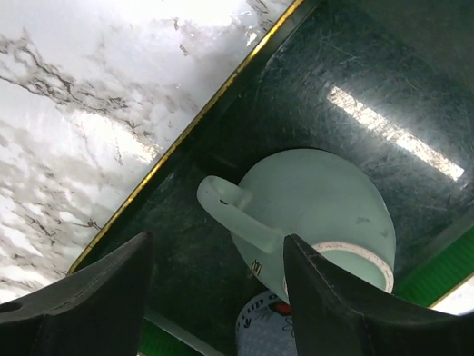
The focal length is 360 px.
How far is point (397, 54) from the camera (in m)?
0.180
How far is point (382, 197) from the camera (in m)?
0.211
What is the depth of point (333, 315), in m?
0.077
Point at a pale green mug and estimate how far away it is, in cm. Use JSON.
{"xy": [310, 193], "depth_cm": 16.5}
